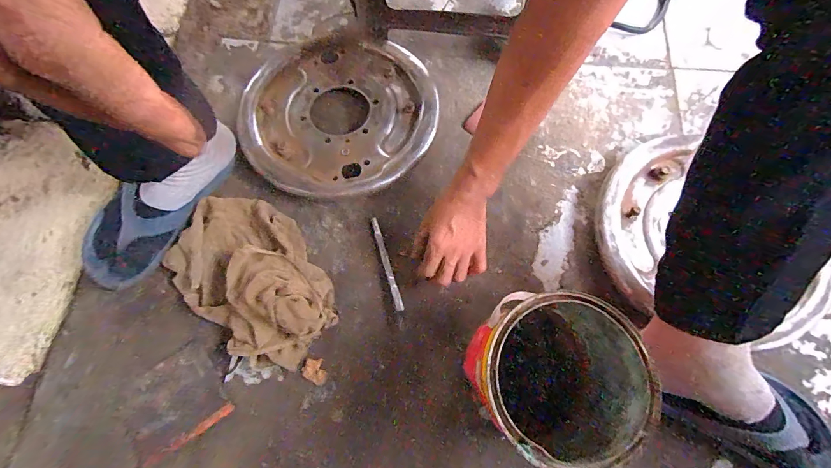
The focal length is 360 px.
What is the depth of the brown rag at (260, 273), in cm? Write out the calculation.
Edges: (197, 205), (313, 340)
Physical span across the line of sight ~ 23.8 cm
Span in pixels = sqrt((313 - 197)**2 + (340 - 205)**2) = 178 px
Distance from the camera = focal length * physical span / span in pixels = 360 * 23.8 / 178 = 48.1 cm
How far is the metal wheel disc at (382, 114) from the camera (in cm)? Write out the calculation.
Edges: (236, 117), (439, 117)
Physical span across the line of sight ~ 32.4 cm
Span in pixels = 439 - 236 = 203 px
Distance from the camera = focal length * physical span / span in pixels = 360 * 32.4 / 203 = 57.5 cm
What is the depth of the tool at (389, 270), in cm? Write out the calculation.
Edges: (373, 217), (401, 312)
Physical span across the line of sight ~ 13.9 cm
Span in pixels = sqrt((401 - 373)**2 + (312 - 217)**2) = 99 px
Distance from the camera = focal length * physical span / span in pixels = 360 * 13.9 / 99 = 50.5 cm
